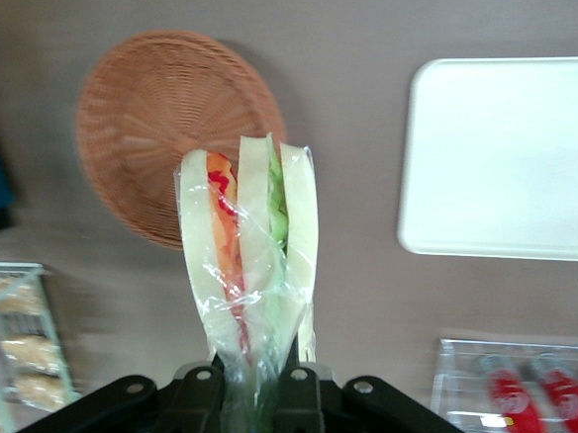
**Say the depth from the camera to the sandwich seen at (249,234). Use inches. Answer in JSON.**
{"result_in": 5.3}

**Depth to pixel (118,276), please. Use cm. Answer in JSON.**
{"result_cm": 66.9}

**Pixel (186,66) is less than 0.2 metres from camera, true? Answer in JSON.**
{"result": false}

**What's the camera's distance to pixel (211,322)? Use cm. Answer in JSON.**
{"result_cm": 12.7}

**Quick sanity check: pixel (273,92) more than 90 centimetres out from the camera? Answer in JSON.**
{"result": false}

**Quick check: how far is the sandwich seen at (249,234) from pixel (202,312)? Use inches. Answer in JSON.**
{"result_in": 1.2}

